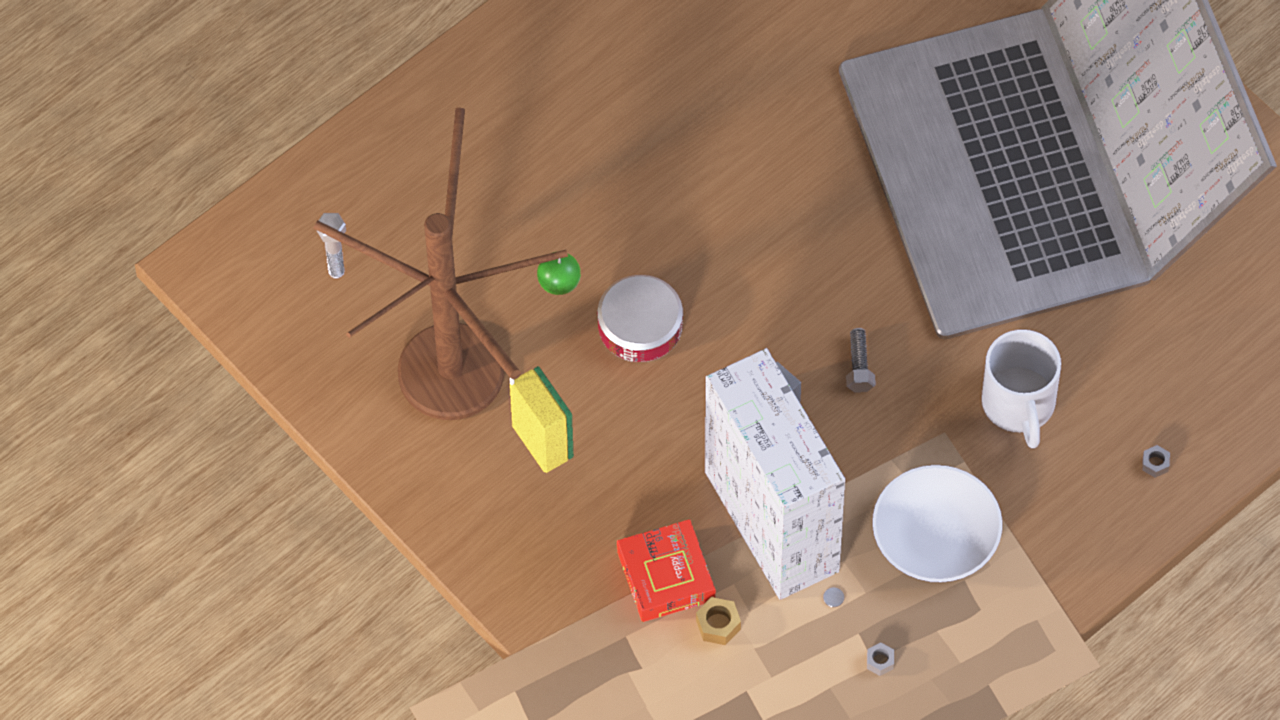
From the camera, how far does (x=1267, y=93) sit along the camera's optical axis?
235.39 inches

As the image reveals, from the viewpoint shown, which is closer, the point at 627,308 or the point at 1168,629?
the point at 627,308

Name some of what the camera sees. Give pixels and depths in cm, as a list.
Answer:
- sponge [542, 419]: 472.4 cm
- nut [882, 651]: 482.3 cm

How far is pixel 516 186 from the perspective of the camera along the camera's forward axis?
16.656ft

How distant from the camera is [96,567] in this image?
18.702 feet

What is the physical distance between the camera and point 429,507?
4909mm

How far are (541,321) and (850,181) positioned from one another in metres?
0.353

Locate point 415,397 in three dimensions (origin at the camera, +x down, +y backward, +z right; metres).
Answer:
(0.037, -4.950, -0.224)

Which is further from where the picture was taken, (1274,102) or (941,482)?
(1274,102)

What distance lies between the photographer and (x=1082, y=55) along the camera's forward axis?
5101mm

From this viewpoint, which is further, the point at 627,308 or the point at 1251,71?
the point at 1251,71

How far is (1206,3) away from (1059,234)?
27.8 cm

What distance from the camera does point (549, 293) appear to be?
5019 millimetres

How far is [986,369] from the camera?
4890 millimetres

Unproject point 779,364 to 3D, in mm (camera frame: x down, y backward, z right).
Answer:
(4, -4931, 138)

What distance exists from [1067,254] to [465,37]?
669 mm

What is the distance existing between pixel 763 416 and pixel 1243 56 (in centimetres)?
148.4

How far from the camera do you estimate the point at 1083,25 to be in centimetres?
510.1
